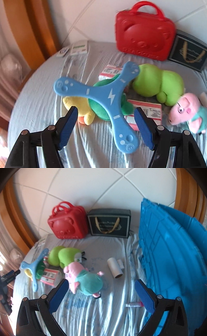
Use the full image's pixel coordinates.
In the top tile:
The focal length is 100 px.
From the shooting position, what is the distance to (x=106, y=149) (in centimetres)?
25.0

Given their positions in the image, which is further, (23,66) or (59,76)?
(23,66)

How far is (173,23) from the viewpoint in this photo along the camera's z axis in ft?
0.998

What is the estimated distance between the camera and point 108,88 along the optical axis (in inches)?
10.33

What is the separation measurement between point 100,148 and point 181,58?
0.595 m

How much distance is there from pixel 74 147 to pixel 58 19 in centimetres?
77.1

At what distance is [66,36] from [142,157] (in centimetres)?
84.2

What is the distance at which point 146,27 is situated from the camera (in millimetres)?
346

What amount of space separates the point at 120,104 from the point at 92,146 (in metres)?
0.160

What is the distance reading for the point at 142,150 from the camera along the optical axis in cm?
23.4

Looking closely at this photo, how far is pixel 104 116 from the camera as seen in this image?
26.7cm

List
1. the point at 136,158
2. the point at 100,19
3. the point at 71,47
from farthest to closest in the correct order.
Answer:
the point at 71,47
the point at 100,19
the point at 136,158

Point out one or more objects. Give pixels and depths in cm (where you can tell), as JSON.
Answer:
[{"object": "pink pig plush", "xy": [189, 112]}, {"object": "lime green plush", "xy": [157, 84], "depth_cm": 28.8}, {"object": "blue three-armed boomerang", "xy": [107, 97], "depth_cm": 25.1}]

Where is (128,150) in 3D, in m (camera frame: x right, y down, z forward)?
(0.056, 0.150, 0.182)

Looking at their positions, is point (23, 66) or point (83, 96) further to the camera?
point (23, 66)

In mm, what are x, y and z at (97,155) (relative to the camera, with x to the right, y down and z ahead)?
(-18, 212, 239)

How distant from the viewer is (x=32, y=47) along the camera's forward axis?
61.8 cm

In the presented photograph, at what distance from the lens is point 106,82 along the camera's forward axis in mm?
288
